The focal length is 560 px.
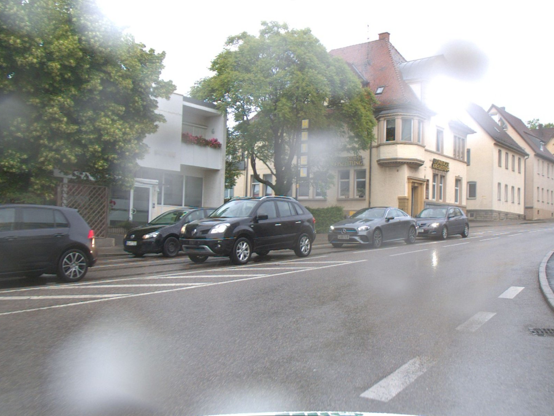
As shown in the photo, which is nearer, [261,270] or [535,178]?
[261,270]

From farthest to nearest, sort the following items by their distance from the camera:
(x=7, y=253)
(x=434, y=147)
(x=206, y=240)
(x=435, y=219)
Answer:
(x=434, y=147), (x=435, y=219), (x=206, y=240), (x=7, y=253)

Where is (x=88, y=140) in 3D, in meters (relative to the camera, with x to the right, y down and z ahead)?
(-6.35, -2.16, 19.01)

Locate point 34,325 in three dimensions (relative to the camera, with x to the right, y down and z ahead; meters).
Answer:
(-2.85, 1.31, 6.66)

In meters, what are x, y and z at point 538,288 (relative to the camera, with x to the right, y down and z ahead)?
(4.75, 1.39, 10.06)

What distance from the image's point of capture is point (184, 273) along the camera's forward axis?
1176 centimetres

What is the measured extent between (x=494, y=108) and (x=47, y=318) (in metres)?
66.0

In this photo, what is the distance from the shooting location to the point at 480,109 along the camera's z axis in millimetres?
59514

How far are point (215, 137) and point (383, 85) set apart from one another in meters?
15.0

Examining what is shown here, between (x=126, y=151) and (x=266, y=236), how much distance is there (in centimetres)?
790

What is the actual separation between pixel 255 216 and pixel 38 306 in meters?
7.42

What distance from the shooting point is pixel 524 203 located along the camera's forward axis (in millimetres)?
59166

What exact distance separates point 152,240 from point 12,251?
6.95m

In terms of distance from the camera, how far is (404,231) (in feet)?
70.7

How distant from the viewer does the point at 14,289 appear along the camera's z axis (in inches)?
366

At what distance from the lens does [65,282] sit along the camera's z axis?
10253mm

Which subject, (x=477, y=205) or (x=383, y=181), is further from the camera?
(x=477, y=205)

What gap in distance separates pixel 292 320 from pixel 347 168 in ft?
114

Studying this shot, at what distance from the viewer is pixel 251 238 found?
47.3ft

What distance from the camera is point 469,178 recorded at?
2094 inches

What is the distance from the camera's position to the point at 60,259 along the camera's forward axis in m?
10.6

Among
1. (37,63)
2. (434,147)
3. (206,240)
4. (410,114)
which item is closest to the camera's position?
(206,240)

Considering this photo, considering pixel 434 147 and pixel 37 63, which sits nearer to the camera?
pixel 37 63
